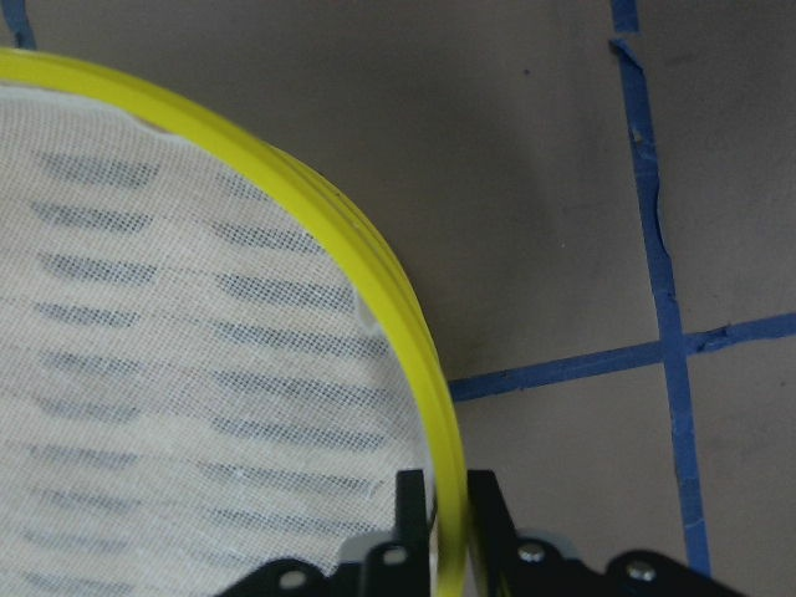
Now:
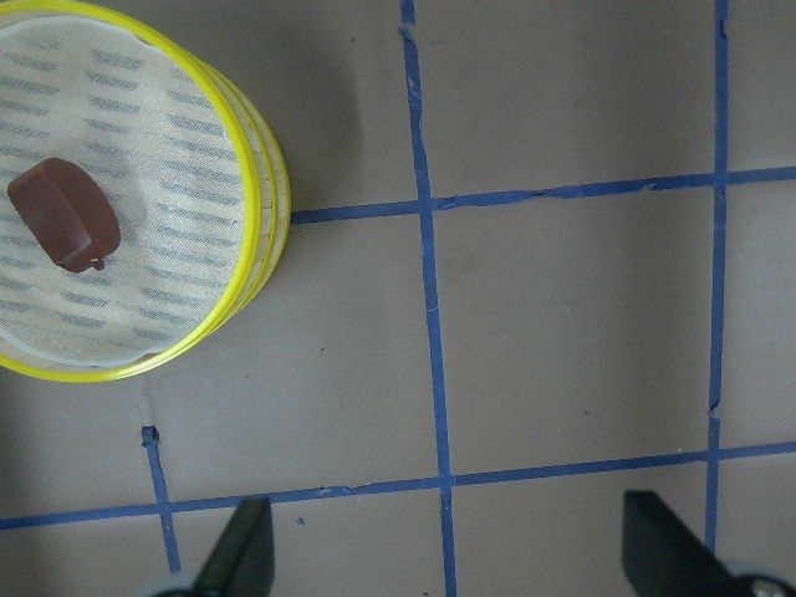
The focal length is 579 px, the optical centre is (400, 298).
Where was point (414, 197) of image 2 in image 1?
[653, 336]
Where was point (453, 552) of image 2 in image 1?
out of view
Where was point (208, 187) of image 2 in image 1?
[318, 421]
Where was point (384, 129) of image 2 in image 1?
[593, 225]
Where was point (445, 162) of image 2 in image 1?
[706, 269]
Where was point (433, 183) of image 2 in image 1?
[685, 309]
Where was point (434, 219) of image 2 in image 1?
[691, 369]
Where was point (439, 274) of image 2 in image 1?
[704, 462]
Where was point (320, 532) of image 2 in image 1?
out of view
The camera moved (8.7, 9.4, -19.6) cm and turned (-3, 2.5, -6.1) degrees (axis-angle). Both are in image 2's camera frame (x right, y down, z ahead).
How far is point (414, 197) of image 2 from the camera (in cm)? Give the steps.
Match in image 1: (653, 336)
Lens distortion: small
Corrected for the turn = (653, 336) rotated by (3, -2.5, 6.1) degrees = (619, 330)
Parallax in x = 619 - 414 = 205 px
Pixels from centre = 619 - 400 = 219 px
Depth = (focal length * move right - pixels from centre * move ahead) / parallax = (579 * 8.7 - 219 * (-19.6)) / 205 = (5037.3 - (-4292.4)) / 205 = 9329.7 / 205 = 45.5 cm
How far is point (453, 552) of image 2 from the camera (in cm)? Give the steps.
Match in image 1: out of view, so can't triangulate
Estimated depth ~ 51.8 cm
